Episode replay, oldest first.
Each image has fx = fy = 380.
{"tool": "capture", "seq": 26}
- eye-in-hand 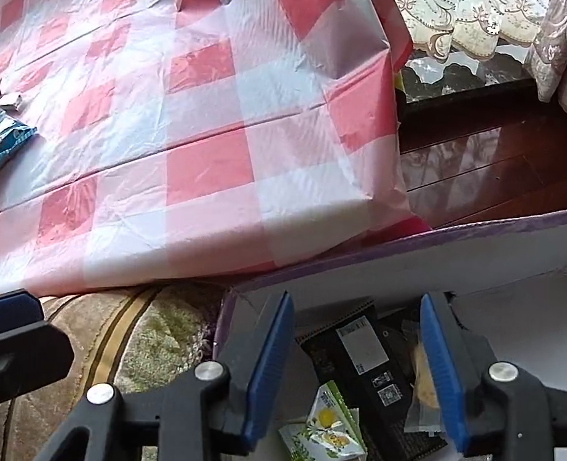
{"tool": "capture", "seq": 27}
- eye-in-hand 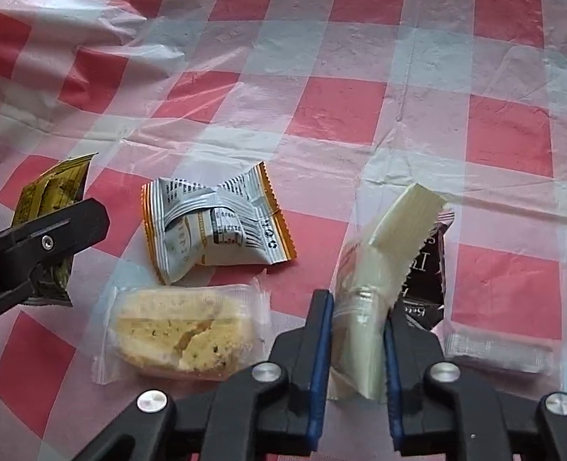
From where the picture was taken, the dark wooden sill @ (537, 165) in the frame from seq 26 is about 92.3cm away.
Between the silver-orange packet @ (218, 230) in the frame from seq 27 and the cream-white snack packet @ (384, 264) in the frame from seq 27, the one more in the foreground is the cream-white snack packet.
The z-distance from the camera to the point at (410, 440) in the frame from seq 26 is 24.0cm.
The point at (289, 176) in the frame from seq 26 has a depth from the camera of 22.0cm.
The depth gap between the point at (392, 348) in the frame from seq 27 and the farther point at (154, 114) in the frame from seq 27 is 18.0cm.
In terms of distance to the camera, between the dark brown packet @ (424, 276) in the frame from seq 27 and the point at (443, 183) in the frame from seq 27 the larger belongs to the point at (443, 183) in the frame from seq 27.
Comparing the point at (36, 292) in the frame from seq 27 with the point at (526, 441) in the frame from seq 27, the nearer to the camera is the point at (526, 441) in the frame from seq 27.
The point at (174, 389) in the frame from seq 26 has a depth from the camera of 7.8cm.
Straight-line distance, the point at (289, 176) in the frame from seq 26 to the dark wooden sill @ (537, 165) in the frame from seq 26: 103.1cm.
